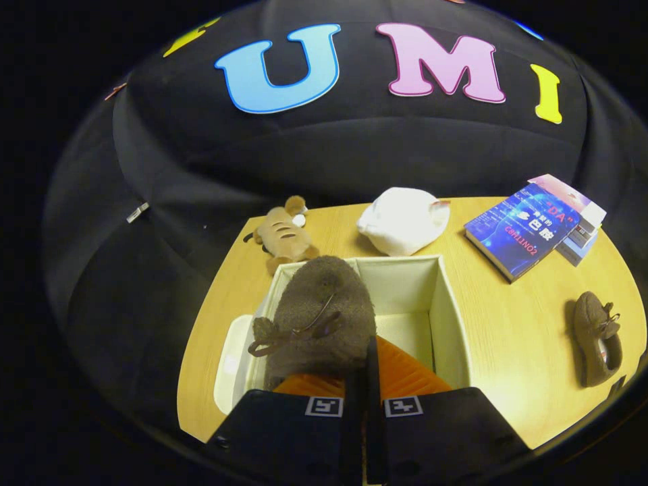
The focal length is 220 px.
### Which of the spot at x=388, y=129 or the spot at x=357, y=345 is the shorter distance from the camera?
The spot at x=357, y=345

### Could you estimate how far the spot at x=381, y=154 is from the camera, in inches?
Roughly 21.7 in

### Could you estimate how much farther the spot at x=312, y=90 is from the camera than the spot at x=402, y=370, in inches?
Roughly 13.2 in

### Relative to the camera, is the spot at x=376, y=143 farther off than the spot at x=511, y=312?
Yes

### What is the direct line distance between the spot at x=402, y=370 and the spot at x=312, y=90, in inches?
Roughly 24.2 in

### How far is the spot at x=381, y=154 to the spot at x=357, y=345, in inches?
Roughly 22.6 in

